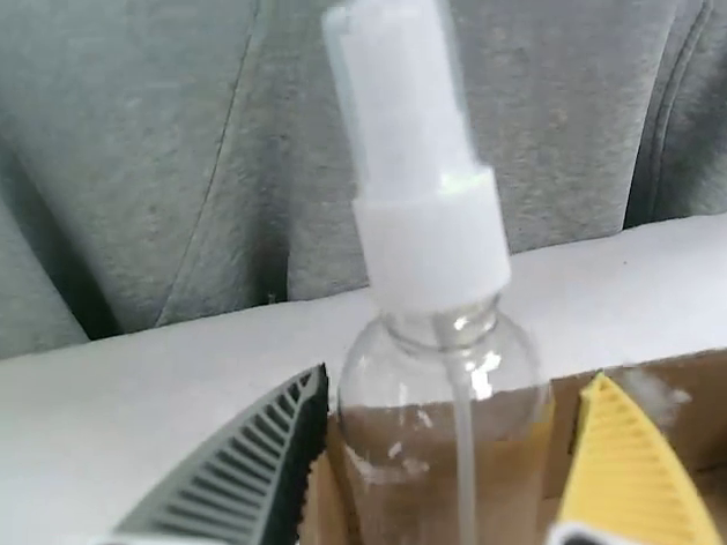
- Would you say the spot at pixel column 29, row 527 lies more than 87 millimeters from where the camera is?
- Yes
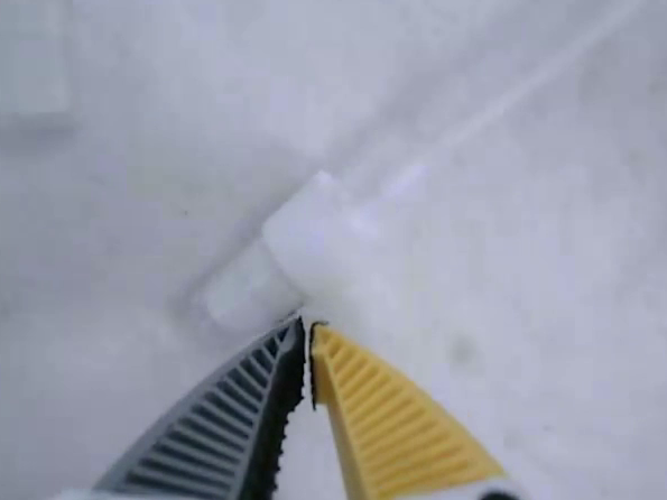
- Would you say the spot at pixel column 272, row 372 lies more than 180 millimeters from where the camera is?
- No
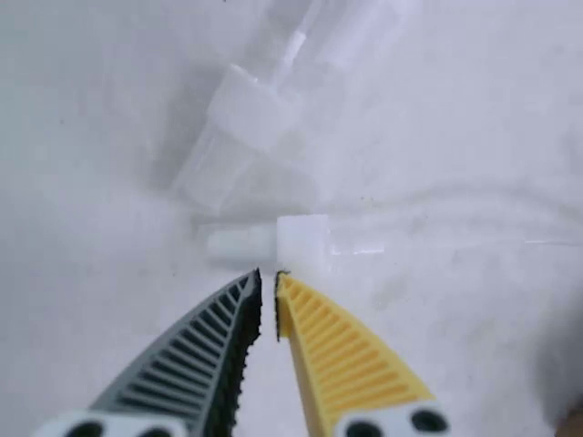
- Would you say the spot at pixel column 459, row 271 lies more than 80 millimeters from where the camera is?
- Yes
